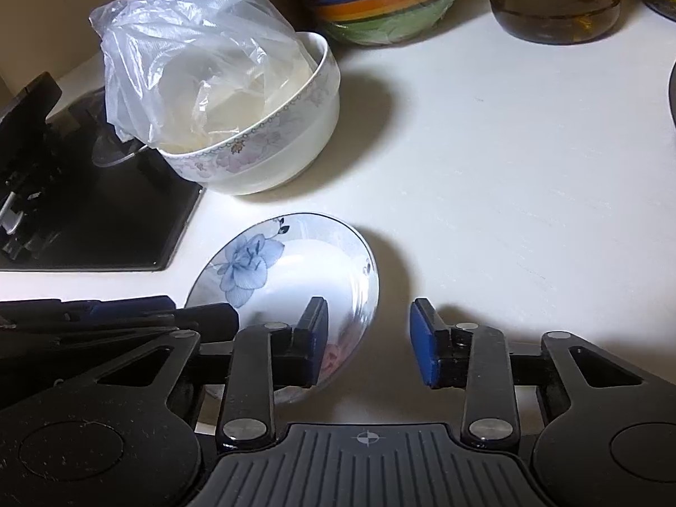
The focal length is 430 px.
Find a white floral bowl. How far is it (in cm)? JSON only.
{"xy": [266, 154], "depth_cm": 22.5}
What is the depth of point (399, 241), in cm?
21.2
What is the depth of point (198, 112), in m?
0.221
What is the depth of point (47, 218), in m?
0.398
